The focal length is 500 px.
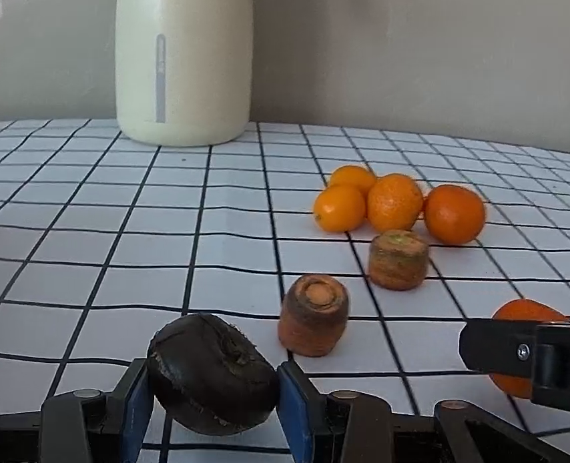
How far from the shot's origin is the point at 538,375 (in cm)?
9.3

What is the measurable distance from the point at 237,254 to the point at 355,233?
82 millimetres

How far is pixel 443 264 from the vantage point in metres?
0.29

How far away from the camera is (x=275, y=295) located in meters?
0.25

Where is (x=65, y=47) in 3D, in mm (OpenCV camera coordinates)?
(-252, -222, 518)

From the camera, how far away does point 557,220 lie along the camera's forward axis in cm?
37.8

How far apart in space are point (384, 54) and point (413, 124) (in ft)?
0.31

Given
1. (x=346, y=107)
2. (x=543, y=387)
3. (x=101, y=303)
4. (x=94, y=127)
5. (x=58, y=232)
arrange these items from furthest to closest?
1. (x=346, y=107)
2. (x=94, y=127)
3. (x=58, y=232)
4. (x=101, y=303)
5. (x=543, y=387)

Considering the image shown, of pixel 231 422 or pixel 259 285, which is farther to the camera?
pixel 259 285

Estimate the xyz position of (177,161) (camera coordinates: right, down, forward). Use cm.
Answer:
(-9.0, -6.0, 41.2)

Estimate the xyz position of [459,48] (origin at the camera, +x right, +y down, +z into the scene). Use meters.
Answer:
(0.220, -0.224, 0.559)

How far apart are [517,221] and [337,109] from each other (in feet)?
0.92

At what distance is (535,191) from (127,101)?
393 millimetres

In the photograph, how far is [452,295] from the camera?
0.26 metres

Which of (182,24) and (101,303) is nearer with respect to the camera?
(101,303)

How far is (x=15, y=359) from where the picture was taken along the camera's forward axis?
0.592ft

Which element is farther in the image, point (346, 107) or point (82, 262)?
point (346, 107)

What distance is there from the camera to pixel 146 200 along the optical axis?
1.098 feet

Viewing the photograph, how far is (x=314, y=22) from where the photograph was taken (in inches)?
21.07

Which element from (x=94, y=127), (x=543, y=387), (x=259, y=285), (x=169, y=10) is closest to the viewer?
(x=543, y=387)

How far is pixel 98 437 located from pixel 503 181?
17.67 inches

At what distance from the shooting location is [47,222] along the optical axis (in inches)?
11.50

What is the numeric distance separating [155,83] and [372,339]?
0.30 meters
